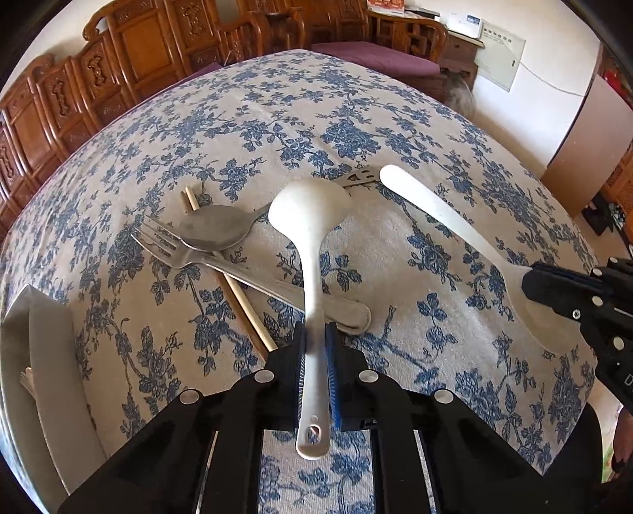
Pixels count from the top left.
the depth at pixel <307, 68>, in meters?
0.329 m
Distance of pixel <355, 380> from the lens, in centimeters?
7.8 cm
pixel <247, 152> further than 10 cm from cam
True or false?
True
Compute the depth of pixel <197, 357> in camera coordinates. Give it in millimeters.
125 mm
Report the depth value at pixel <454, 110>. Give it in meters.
1.100 m
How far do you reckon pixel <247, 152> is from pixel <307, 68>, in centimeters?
28.4 cm
